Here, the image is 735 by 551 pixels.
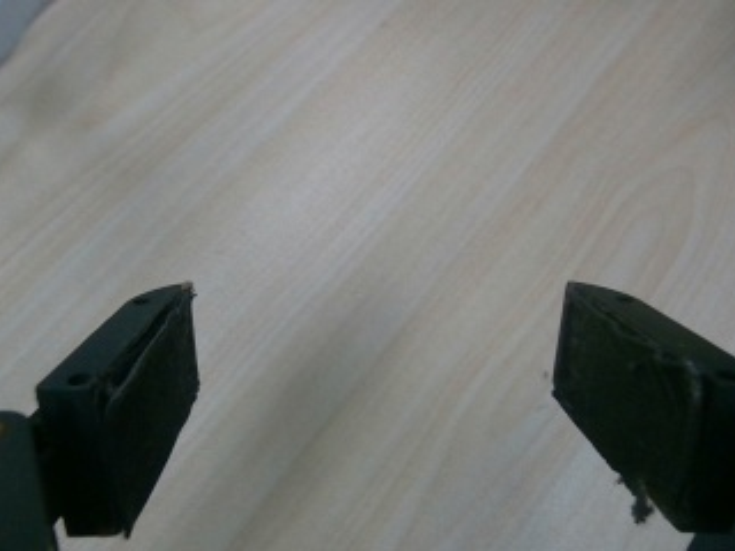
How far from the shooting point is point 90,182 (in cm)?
16.9

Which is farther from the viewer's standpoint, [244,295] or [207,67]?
[207,67]

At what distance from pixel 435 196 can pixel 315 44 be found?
77 millimetres

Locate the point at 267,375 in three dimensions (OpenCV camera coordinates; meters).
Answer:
(-0.032, 0.032, 0.158)

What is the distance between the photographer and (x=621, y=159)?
0.19m

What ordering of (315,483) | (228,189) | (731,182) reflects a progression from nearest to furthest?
(315,483)
(228,189)
(731,182)

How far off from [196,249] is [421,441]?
97mm

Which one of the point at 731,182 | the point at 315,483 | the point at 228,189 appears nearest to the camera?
the point at 315,483

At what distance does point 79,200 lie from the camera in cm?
16.7

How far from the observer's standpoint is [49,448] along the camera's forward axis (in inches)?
2.49

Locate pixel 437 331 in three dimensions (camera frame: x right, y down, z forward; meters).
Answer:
(0.023, 0.019, 0.168)

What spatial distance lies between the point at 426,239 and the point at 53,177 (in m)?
0.13

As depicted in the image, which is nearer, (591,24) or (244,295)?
(244,295)

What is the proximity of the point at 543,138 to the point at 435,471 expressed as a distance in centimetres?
12.7

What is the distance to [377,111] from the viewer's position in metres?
0.19

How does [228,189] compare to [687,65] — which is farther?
[687,65]

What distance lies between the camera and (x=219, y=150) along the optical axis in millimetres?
178

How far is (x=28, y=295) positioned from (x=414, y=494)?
13.9 cm

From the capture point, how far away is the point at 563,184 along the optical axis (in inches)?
7.40

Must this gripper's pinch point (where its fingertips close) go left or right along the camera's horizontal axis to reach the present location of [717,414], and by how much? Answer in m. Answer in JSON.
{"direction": "right", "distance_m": 0.042}

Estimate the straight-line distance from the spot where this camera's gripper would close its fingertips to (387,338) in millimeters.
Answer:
53

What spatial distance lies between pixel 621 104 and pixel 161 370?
19.8 centimetres

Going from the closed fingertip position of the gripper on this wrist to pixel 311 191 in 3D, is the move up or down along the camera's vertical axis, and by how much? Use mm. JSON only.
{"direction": "up", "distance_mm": 37}

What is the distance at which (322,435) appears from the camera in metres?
0.15

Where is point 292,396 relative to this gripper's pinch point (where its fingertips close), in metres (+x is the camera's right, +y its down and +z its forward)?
(-0.027, 0.031, 0.043)

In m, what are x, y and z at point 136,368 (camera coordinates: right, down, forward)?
(-0.034, 0.014, 0.071)

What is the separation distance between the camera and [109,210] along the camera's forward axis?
16.7cm
